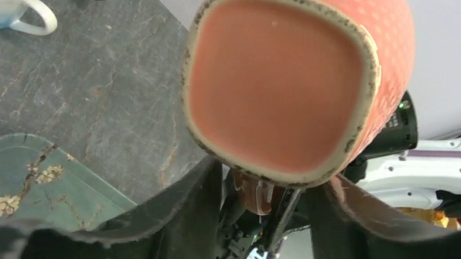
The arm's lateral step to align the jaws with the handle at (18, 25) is 31.2 centimeters left.
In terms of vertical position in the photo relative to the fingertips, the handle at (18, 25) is further up.
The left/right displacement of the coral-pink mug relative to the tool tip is 0.9 centimeters right.
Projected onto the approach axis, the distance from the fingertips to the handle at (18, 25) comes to 27.7 centimeters.
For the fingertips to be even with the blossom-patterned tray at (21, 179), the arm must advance 10.3 centimeters.
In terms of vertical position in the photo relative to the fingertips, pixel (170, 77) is further up.
